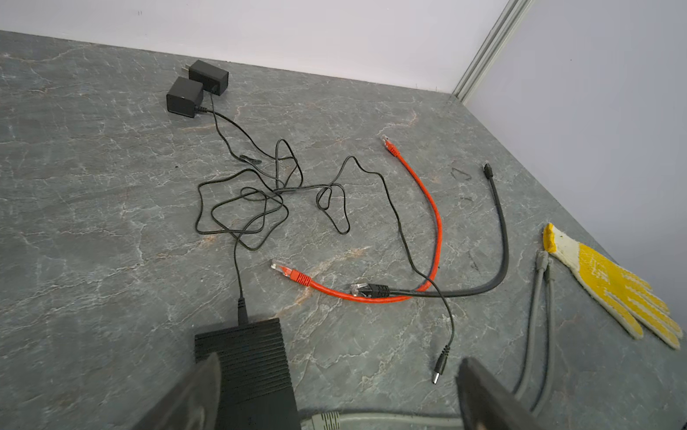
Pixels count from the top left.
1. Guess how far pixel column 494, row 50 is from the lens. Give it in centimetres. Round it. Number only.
79
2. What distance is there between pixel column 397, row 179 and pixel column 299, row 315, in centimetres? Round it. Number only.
28
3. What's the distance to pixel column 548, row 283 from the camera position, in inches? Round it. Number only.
18
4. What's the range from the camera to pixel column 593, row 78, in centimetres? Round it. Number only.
64
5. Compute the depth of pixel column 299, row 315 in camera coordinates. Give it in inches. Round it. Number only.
11
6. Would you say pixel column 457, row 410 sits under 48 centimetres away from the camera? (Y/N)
Y
